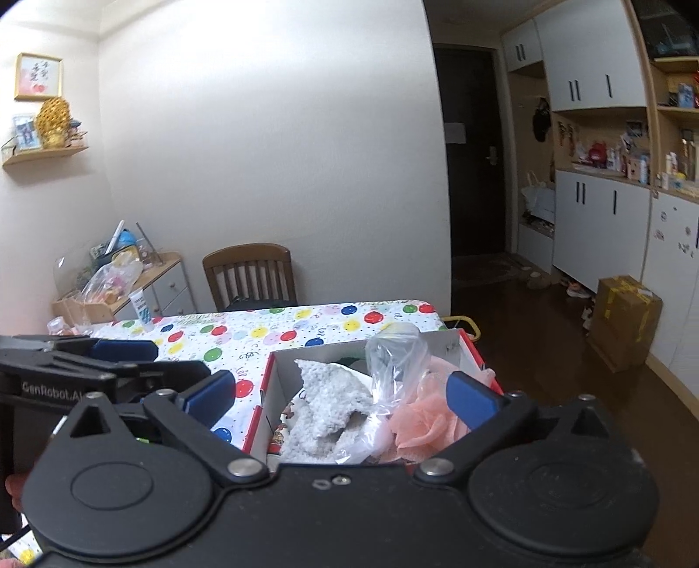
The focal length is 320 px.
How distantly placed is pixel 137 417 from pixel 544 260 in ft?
9.68

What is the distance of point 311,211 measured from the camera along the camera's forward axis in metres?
1.38

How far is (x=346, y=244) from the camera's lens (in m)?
1.44

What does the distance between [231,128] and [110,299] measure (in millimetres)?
862

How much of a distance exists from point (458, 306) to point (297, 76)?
1.80 metres

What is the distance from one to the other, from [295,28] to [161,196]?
987 millimetres

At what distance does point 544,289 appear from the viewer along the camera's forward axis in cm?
227.1

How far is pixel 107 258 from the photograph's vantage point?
3.614 feet

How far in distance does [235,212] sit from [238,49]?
76.7 centimetres

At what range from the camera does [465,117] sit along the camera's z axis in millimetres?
2512

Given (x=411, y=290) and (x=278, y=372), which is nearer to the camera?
(x=278, y=372)

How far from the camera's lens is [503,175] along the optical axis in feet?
8.92

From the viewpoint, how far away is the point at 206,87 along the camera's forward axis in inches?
44.52

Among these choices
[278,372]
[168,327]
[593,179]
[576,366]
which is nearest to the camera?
[278,372]

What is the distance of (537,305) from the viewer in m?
2.08

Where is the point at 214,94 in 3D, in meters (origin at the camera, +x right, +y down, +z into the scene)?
(-0.565, -0.892, 1.148)

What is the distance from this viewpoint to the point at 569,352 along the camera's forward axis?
154.3 centimetres

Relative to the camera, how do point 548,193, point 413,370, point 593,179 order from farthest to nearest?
point 548,193 > point 593,179 > point 413,370

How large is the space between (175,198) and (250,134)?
0.46m

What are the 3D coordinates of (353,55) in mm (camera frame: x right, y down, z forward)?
(44, -1020, 1094)

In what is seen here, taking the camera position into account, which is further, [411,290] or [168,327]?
[411,290]

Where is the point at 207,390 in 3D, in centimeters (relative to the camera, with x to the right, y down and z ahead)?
(-4.4, 3.0, 9.6)

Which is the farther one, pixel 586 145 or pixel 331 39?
pixel 586 145
